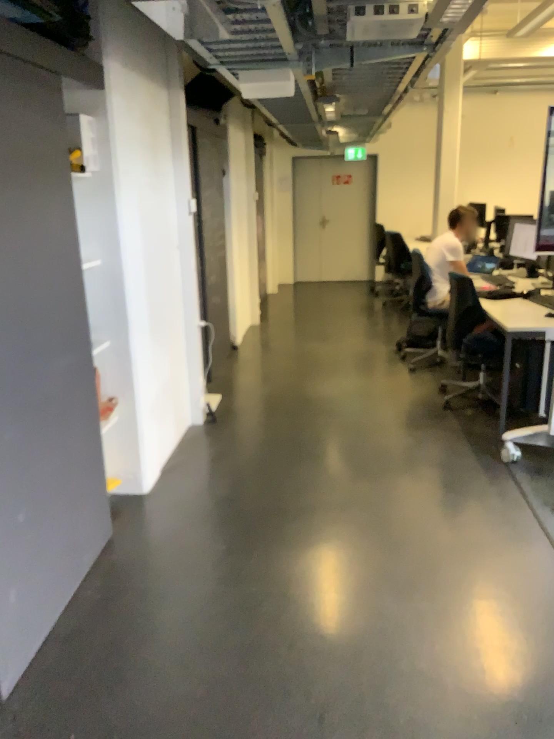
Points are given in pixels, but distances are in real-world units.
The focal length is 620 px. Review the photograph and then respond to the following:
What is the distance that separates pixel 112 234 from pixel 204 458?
1486 millimetres

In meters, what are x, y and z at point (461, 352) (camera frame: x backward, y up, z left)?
(-4.45, 0.07, -1.33)

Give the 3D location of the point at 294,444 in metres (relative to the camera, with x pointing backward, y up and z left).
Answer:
(-3.95, -0.53, -0.12)

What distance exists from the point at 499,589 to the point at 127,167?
2.60 m

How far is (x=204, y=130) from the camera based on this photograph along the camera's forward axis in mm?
4945

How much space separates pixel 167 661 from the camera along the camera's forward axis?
214 centimetres

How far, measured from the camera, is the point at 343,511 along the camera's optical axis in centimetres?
312

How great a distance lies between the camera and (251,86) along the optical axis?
3.12 metres

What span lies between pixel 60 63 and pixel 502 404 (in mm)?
3028

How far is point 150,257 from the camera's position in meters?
3.46

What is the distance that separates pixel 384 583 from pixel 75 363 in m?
1.55

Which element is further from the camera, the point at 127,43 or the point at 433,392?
the point at 433,392

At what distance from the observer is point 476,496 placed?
3221mm

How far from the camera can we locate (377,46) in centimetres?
250

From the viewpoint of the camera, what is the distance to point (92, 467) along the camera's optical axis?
2.77 m

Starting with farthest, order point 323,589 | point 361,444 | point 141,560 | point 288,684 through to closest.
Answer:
point 361,444, point 141,560, point 323,589, point 288,684

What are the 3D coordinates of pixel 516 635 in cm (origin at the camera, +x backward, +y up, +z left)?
(-223, -99, -87)

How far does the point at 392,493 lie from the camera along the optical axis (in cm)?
327

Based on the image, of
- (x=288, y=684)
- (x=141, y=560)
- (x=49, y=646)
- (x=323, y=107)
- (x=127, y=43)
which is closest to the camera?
(x=288, y=684)

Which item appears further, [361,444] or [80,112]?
[361,444]

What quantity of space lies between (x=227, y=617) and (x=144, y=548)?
64 centimetres

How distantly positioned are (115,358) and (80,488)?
0.78 meters
